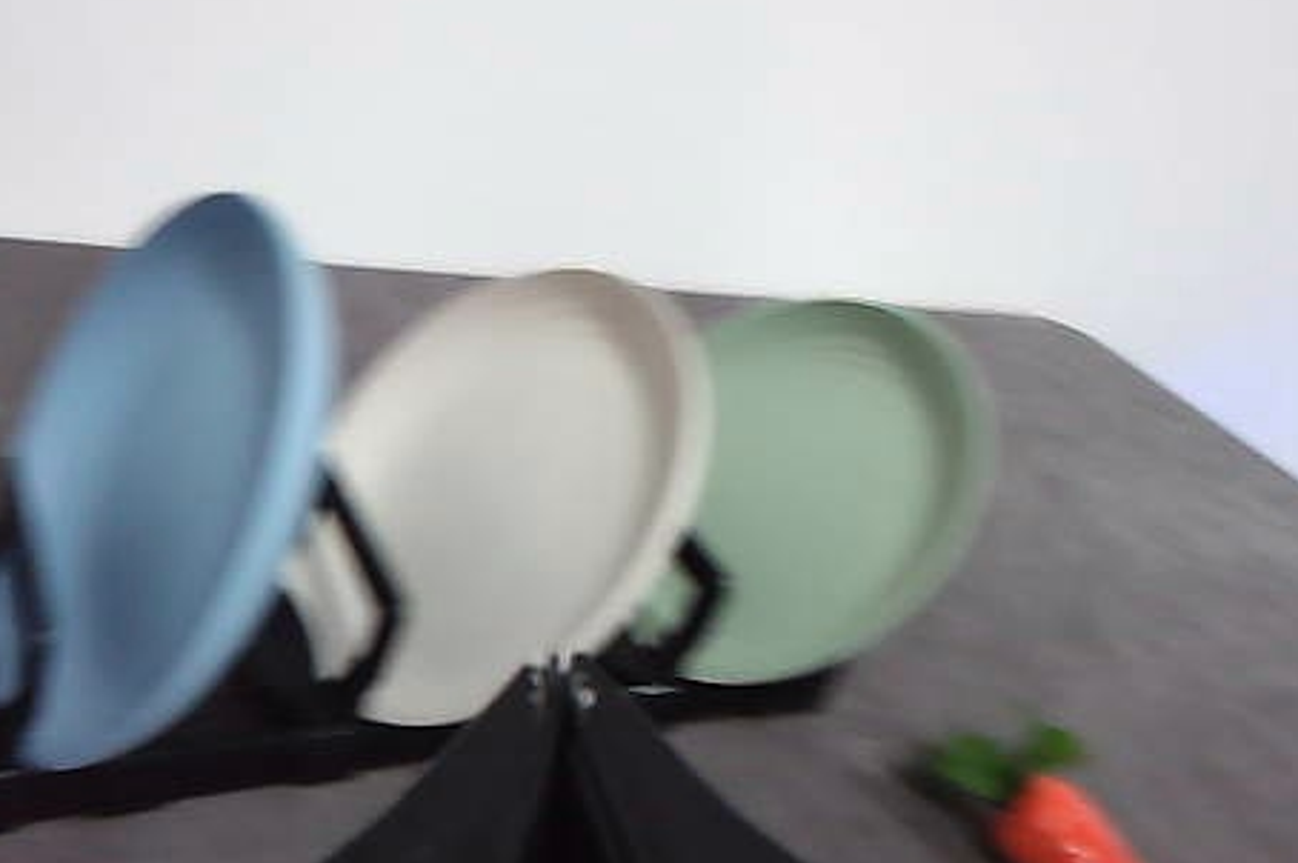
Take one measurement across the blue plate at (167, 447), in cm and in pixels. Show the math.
Real size ≈ 18.9 cm
Opposite edges: (64, 767), (252, 203)
Size in the image = √((252 − 64)² + (767 − 203)²) = 595 px
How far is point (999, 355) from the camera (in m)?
1.066
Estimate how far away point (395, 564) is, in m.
0.538
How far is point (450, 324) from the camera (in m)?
0.576
